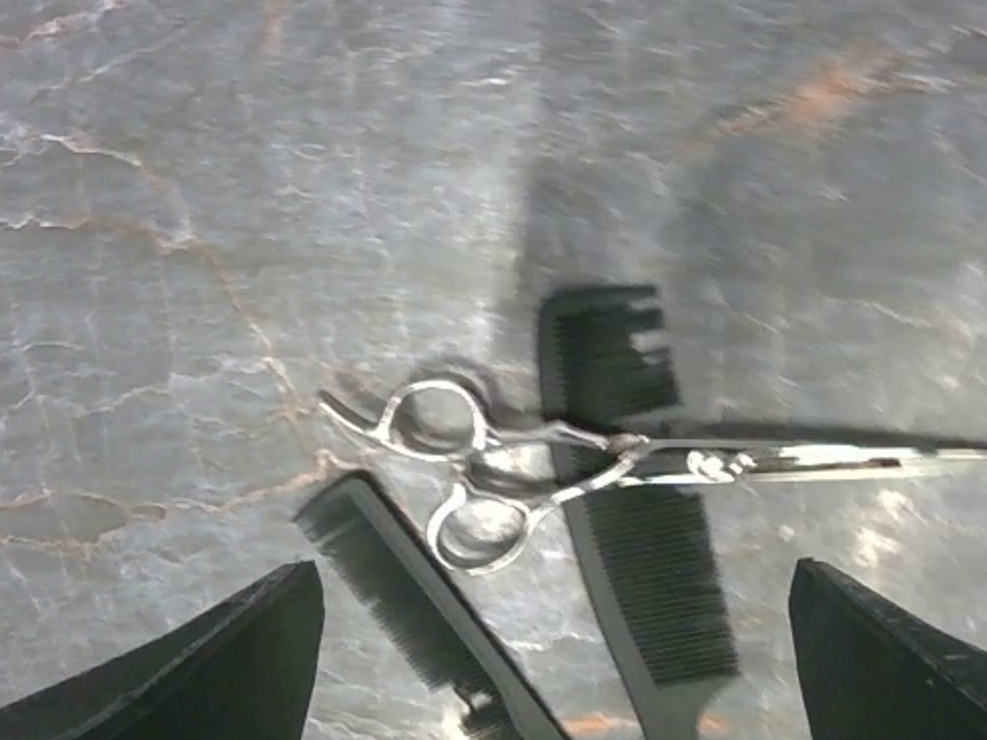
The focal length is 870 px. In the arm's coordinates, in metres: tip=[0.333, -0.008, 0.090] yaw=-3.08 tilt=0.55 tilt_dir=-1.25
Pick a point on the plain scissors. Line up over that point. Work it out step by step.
Plain scissors: pixel (721, 460)
Going straight down, the gripper lands at: (604, 445)
Error right in the picture ≈ 0.029 m
Error up in the picture ≈ -0.004 m
Picture right, in the arm's axes = (cos(yaw), sin(yaw)) = (cos(-3.08), sin(-3.08)) = (-0.998, -0.062)
Picture up, in the arm's axes = (-sin(yaw), cos(yaw)) = (0.062, -0.998)
Move = error right * picture right + error up * picture up = 0.029 * (-0.998, -0.062) + (-0.004) * (0.062, -0.998) = (-0.029, 0.002) m
Goal = tip + move = (0.333, -0.008) + (-0.029, 0.002) = (0.304, -0.006) m
Distance to move = sqrt((-0.029)^2 + 0.002^2) = 0.029 m
Already lined up (within 0.02 m)? 0.029 >= 0.02, so no
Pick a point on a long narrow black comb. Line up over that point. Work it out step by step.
Long narrow black comb: pixel (362, 532)
Going straight down, the gripper lands at: (604, 445)
Error right in the picture ≈ -0.067 m
Error up in the picture ≈ -0.029 m
Picture right, in the arm's axes = (cos(yaw), sin(yaw)) = (cos(-3.08), sin(-3.08)) = (-0.998, -0.062)
Picture up, in the arm's axes = (-sin(yaw), cos(yaw)) = (0.062, -0.998)
Move = error right * picture right + error up * picture up = -0.067 * (-0.998, -0.062) + (-0.029) * (0.062, -0.998) = (0.065, 0.033) m
Goal = tip + move = (0.333, -0.008) + (0.065, 0.033) = (0.398, 0.025) m
Distance to move = sqrt(0.065^2 + 0.033^2) = 0.073 m
Already lined up (within 0.02 m)? 0.073 >= 0.02, so no
